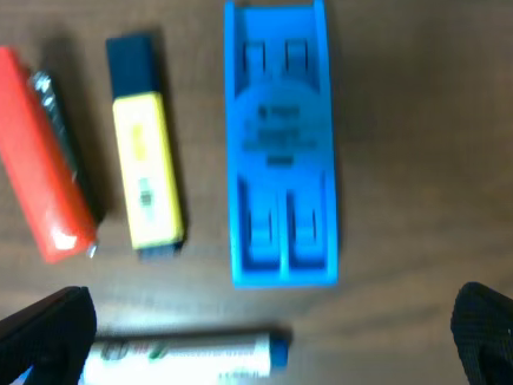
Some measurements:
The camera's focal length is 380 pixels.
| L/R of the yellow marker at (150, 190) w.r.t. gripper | Left. |
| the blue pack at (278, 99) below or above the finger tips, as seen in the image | Above. |
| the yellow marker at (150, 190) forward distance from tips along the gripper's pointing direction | 9.9 centimeters. |
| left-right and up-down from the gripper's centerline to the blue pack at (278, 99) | Right by 0.4 centimeters; up by 2.7 centimeters. |
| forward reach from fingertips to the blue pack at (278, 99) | 10.8 centimeters. |
